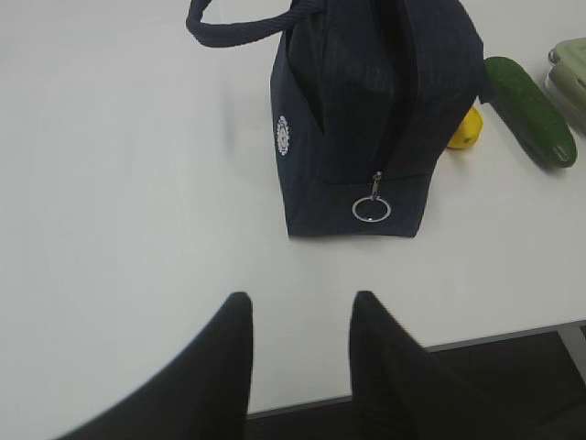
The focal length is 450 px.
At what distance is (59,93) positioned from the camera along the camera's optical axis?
20.21 inches

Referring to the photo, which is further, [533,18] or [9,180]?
[533,18]

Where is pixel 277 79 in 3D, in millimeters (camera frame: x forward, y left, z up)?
(432, 15, 120)

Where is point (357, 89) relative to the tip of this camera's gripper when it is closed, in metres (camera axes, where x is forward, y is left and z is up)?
(0.176, -0.040, 0.107)

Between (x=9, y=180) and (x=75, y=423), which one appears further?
(x=9, y=180)

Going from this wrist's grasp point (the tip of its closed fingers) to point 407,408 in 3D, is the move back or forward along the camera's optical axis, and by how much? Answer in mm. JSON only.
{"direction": "back", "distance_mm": 52}

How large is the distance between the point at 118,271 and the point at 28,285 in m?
0.071

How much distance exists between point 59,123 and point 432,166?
388 mm

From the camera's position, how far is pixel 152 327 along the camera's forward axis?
36.4cm

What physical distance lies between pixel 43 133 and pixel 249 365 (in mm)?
459

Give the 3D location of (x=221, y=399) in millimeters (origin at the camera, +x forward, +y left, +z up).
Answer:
(76, 12, -33)

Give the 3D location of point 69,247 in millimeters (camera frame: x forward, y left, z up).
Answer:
(401, 198, -39)

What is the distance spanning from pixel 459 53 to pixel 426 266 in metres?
0.193

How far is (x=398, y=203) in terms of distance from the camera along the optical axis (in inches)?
14.93

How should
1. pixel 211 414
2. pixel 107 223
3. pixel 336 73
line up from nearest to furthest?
pixel 211 414
pixel 336 73
pixel 107 223

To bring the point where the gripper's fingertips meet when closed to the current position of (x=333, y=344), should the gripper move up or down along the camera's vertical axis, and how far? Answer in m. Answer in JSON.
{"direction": "down", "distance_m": 0.081}

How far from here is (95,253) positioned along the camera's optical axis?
15.72 inches

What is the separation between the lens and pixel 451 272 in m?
0.410

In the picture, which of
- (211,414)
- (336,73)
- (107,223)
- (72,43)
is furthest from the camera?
(72,43)

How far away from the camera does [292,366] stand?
35.3 cm

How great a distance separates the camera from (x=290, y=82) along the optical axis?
0.378m

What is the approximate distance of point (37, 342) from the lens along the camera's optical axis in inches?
13.86

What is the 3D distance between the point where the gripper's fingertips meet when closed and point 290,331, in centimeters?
25.9

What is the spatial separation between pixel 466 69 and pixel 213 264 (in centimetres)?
25.4

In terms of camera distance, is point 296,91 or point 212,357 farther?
point 296,91

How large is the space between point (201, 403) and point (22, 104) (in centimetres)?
53.4

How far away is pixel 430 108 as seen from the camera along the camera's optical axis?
30.3 centimetres
